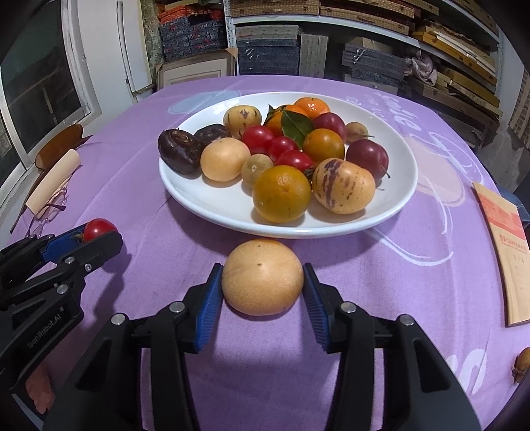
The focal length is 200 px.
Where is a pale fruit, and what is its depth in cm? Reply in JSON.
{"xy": [262, 281], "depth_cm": 9.9}
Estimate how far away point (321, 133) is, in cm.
15.9
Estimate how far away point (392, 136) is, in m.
0.188
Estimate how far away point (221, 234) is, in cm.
15.3
